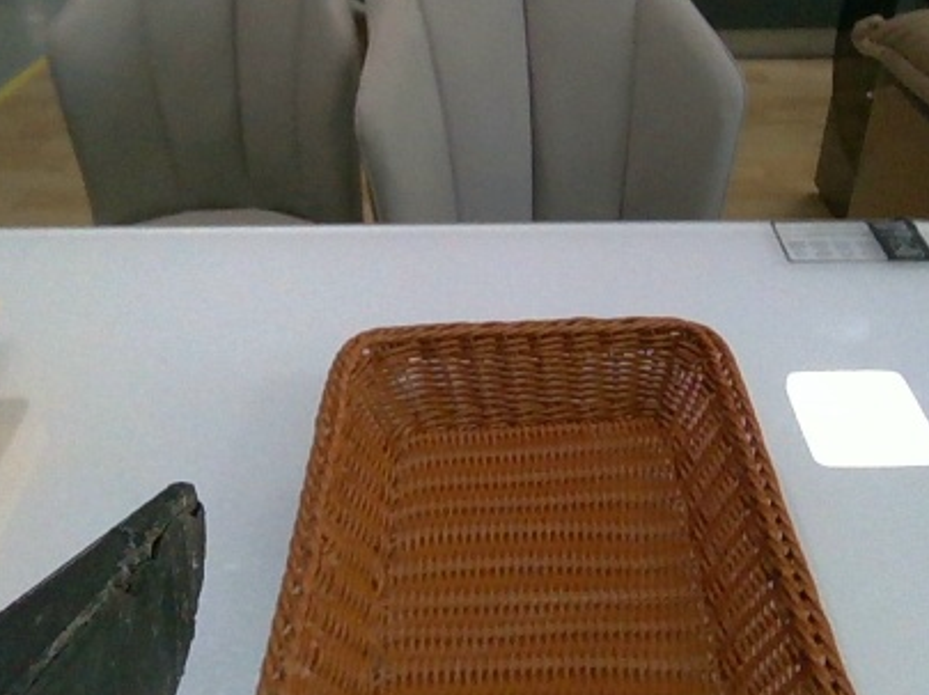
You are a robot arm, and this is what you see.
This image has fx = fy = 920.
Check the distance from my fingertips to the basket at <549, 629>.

15.2 in

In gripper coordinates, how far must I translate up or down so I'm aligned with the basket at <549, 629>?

11.9 in down

